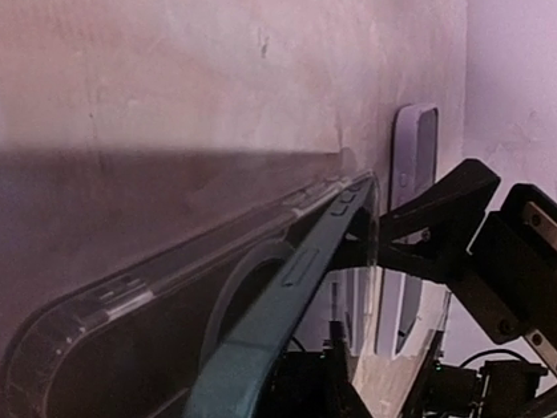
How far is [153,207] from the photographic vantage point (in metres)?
0.084

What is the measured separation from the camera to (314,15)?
0.439ft

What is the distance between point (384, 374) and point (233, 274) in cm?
24.3

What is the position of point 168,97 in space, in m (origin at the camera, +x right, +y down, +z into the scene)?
(-0.020, -0.020, 0.083)

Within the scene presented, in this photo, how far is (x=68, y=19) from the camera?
60mm

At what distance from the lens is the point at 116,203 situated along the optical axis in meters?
0.076

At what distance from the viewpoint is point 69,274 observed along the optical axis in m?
0.069

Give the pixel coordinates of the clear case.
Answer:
[99, 347]

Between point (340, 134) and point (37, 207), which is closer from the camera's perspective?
point (37, 207)

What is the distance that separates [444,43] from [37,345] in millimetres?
405

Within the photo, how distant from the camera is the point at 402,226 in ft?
0.654

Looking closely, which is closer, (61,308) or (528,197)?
(61,308)

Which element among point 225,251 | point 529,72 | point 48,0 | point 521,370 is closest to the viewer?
point 48,0

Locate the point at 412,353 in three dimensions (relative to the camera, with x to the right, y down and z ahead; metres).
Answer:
(0.130, 0.142, 0.433)

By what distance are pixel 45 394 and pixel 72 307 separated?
0.016 metres

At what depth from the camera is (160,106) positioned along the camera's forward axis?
81mm

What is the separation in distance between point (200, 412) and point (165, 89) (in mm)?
55

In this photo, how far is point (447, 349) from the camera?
0.753 m
